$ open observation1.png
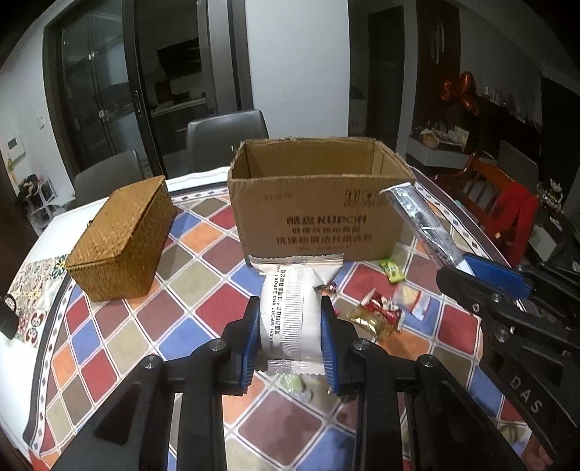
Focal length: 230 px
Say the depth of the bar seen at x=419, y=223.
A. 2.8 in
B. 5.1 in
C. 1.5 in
B.
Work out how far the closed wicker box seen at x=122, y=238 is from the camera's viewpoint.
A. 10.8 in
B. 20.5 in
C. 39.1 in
A.
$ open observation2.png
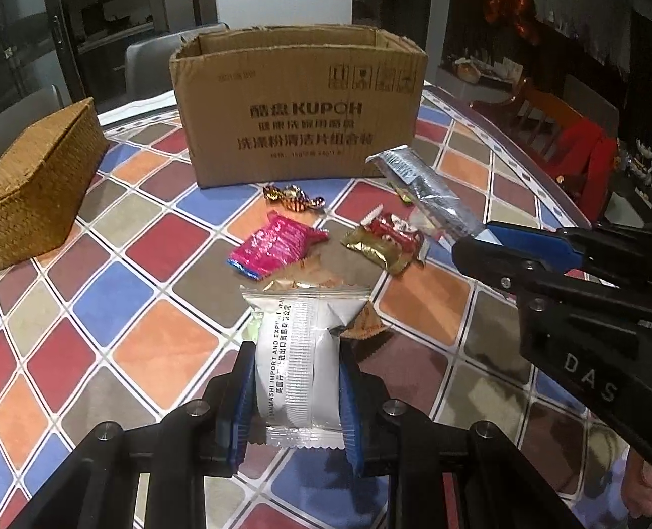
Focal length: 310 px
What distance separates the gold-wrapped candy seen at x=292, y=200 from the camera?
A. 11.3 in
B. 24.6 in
A.
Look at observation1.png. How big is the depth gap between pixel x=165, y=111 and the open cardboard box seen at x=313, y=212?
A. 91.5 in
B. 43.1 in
A.
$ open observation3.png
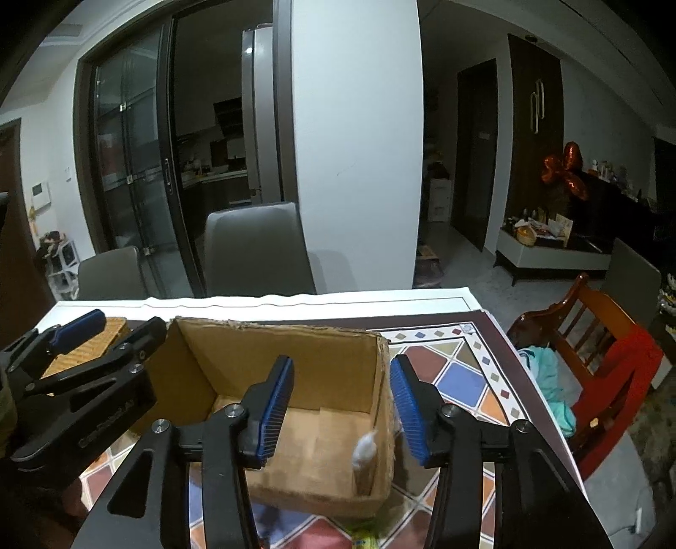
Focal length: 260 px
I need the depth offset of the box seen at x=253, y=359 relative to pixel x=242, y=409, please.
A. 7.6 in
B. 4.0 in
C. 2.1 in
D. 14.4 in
A.
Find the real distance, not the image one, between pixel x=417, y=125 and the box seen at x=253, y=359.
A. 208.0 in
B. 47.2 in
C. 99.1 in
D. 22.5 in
B.
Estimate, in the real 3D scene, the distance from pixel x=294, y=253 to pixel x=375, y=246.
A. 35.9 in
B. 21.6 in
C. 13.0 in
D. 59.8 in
B.
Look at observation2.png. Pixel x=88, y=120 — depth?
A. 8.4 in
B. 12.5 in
B.
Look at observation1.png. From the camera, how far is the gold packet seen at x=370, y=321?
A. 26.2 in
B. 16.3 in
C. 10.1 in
C.
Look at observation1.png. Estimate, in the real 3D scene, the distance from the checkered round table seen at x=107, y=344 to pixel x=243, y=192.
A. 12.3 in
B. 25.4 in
A.
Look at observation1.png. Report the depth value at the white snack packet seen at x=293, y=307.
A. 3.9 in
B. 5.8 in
A.
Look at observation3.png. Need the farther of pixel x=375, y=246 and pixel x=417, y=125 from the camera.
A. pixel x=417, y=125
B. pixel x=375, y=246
B.
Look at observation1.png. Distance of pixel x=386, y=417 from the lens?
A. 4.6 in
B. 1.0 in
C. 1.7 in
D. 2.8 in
C.
